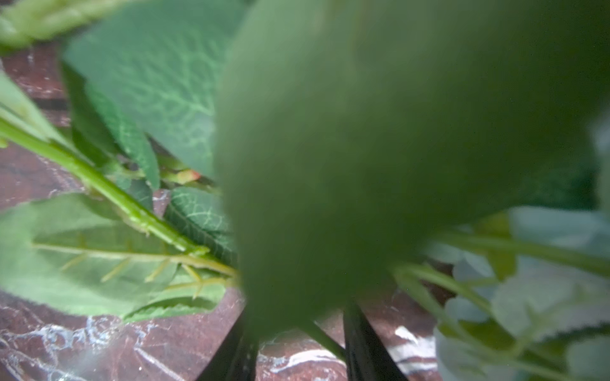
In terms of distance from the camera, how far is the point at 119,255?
75 mm

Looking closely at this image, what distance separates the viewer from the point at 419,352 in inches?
4.02

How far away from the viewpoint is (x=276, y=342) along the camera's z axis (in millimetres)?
119

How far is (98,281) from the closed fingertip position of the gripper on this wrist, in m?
0.08

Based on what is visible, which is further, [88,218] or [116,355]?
[116,355]

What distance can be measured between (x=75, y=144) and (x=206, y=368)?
7.9cm

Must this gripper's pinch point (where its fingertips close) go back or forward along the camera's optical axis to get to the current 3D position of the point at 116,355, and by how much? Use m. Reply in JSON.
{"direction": "forward", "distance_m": 0.056}

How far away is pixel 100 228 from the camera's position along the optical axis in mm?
75

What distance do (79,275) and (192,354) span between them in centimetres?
9.5

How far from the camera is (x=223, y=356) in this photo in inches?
2.54

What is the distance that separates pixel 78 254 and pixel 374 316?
4.76 inches

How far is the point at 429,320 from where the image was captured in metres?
0.10

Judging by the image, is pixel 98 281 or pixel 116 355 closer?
pixel 98 281

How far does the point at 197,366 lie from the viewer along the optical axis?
0.447 ft

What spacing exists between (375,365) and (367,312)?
4.5 cm

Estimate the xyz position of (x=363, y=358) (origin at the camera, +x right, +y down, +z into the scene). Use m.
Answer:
(0.020, 0.050, 0.066)

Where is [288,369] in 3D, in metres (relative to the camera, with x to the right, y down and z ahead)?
(-0.007, 0.096, 0.121)

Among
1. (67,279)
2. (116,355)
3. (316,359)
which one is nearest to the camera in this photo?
(67,279)

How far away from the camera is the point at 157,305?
0.08 meters

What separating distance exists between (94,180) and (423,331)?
147 millimetres

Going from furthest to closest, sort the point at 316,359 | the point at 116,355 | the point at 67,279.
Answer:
the point at 116,355 → the point at 316,359 → the point at 67,279

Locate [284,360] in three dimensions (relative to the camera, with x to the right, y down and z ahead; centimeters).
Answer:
(-0.9, 9.1, 12.0)

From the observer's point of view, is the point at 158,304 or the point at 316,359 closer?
the point at 158,304

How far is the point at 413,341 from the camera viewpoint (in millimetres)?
102

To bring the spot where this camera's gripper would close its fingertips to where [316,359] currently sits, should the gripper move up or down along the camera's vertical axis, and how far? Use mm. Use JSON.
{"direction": "down", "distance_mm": 36}

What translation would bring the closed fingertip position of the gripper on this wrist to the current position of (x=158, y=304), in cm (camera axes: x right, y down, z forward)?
(-5.4, -0.9, -1.5)
